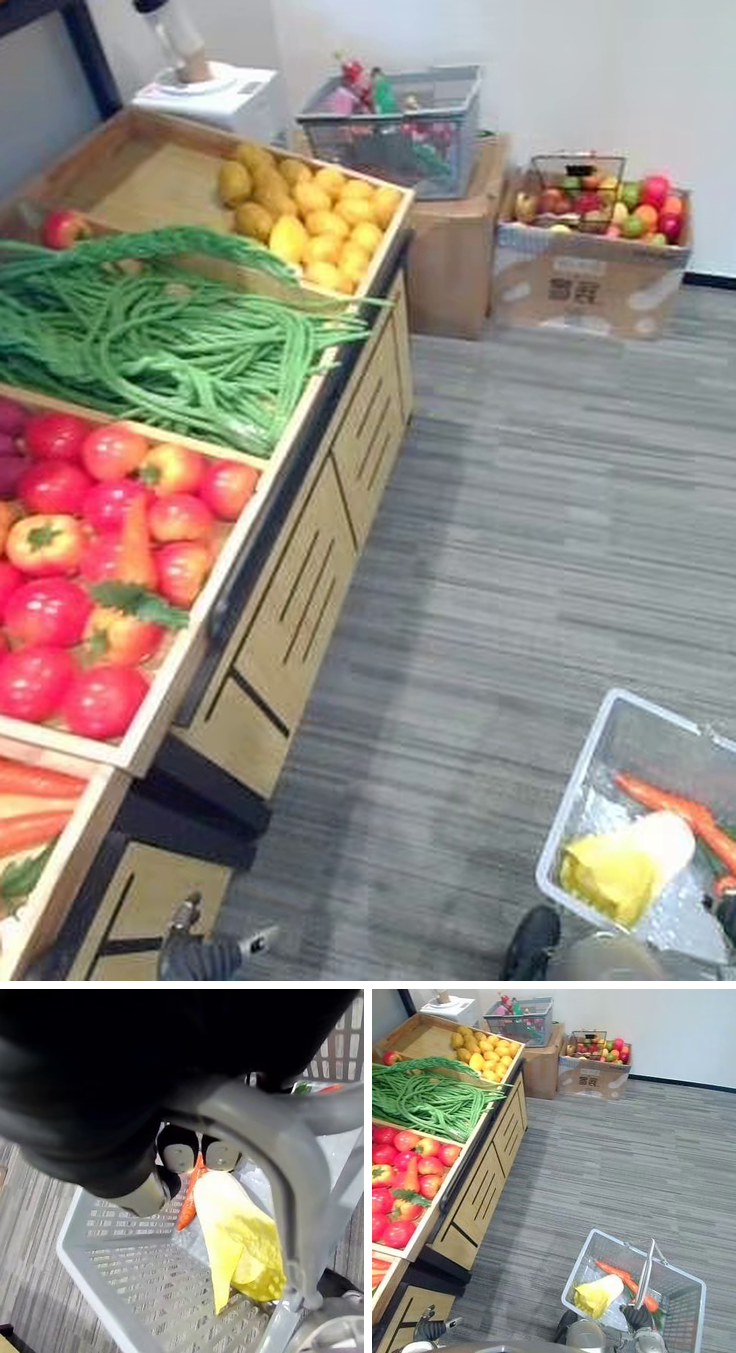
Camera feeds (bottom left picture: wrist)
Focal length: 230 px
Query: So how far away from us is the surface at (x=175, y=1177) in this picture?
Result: Approximately 117mm.
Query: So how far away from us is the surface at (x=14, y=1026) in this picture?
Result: Approximately 38mm.
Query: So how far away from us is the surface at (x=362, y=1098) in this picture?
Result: Approximately 67mm.
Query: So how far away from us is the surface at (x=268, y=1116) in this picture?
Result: Approximately 57mm.
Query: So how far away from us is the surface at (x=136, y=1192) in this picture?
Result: Approximately 88mm.
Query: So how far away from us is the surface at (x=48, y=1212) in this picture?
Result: Approximately 1100mm.
